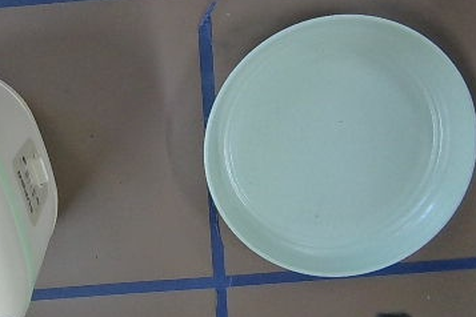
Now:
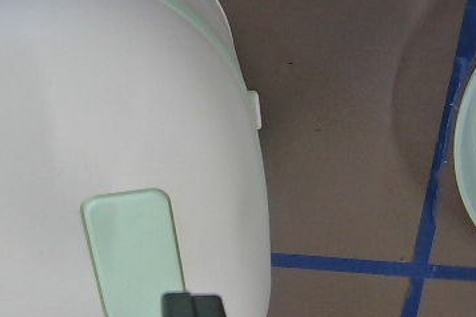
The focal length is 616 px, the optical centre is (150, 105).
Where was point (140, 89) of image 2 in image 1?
out of view
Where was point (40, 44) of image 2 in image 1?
out of view
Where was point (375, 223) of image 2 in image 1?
[178, 248]
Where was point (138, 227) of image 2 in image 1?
out of view
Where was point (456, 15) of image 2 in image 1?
[196, 88]
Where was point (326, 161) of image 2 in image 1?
[132, 205]
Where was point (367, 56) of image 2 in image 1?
[143, 124]
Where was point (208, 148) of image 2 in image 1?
out of view
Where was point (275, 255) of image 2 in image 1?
[111, 285]
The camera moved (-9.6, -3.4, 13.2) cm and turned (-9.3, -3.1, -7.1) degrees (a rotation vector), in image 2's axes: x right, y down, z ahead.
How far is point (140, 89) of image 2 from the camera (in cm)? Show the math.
In image 1: out of view, so can't triangulate
Depth by eye ≈ 16.7 cm
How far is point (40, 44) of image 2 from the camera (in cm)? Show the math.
In image 1: out of view, so can't triangulate
Depth by eye ≈ 16.6 cm
